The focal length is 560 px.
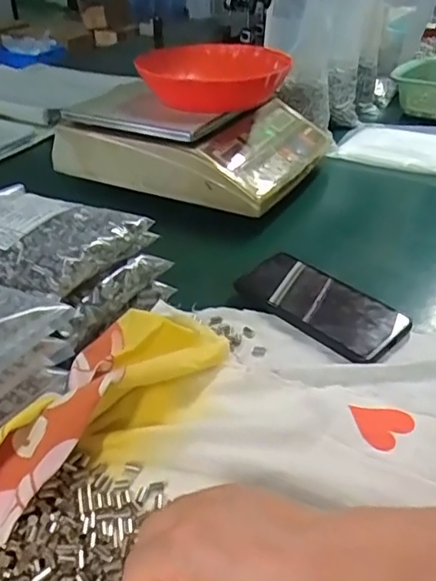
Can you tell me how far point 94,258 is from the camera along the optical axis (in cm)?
46.7

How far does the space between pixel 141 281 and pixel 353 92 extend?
2.086ft

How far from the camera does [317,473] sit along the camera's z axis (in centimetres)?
38.4

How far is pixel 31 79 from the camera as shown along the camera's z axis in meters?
1.242

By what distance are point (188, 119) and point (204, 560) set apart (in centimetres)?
59.4

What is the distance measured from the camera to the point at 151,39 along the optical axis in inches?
67.33

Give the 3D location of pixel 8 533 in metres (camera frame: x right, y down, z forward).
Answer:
(-0.122, 0.141, 0.338)

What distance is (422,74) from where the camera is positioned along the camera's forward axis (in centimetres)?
102.1

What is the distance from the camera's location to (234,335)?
517 mm

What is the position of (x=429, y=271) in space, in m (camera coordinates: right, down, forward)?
(0.228, -0.021, 0.602)

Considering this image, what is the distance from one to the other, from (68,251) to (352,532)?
0.298m

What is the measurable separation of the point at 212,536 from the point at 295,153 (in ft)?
1.937

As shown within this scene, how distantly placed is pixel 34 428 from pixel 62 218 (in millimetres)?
192

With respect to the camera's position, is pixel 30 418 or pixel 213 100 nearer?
pixel 30 418

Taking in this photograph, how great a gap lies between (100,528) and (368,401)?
0.215 meters

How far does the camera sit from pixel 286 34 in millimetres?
922

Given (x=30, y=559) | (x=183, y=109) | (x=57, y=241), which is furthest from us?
(x=183, y=109)

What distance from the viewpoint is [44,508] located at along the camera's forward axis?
365 millimetres

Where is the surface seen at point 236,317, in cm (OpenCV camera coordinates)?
(1.8, 2.5, 53.9)

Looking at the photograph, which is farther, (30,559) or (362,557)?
(30,559)

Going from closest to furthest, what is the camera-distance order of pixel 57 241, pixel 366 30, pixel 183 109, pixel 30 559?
pixel 30 559 → pixel 57 241 → pixel 183 109 → pixel 366 30

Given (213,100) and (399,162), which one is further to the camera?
(399,162)

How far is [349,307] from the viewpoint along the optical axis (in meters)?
0.521
